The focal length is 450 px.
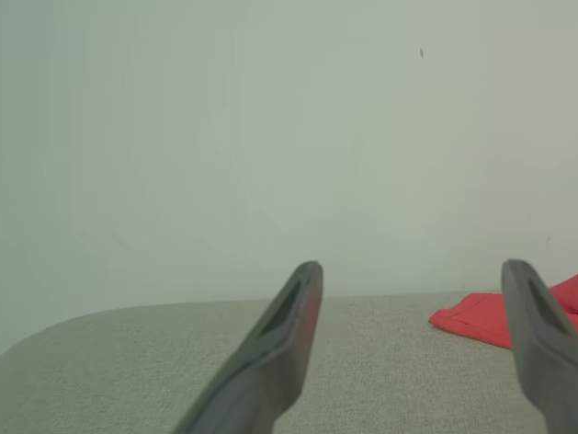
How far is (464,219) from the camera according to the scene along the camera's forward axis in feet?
1.90

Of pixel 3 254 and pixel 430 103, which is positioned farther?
pixel 3 254

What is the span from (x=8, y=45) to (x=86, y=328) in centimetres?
36.1

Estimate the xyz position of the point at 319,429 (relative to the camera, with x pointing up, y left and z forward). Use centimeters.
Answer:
(-13.8, -1.8, 28.2)

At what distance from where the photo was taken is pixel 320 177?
0.60 meters

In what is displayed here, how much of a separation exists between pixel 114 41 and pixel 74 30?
1.80 inches

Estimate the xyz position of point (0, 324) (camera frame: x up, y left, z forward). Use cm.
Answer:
(-15.6, 40.3, 73.2)

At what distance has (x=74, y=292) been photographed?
27.57 inches

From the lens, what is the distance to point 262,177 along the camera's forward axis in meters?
0.61

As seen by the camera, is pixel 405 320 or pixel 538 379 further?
pixel 405 320

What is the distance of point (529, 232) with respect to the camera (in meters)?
0.57

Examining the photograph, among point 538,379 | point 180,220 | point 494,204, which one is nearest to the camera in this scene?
point 538,379

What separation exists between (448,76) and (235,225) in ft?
1.11

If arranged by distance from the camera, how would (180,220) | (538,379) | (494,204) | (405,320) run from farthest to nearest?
(180,220) → (494,204) → (405,320) → (538,379)

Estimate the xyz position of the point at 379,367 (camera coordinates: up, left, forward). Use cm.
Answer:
(-11.6, -6.8, 33.1)

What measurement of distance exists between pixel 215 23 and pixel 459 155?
0.33 metres

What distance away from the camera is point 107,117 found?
2.062 feet

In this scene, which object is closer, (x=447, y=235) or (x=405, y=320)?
(x=405, y=320)

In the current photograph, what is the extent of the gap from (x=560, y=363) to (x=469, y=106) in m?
0.53

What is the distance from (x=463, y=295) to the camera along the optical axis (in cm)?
44.5

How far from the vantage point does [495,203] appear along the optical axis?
0.57 meters

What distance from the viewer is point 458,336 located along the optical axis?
35.4 centimetres

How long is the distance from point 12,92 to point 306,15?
36.9cm
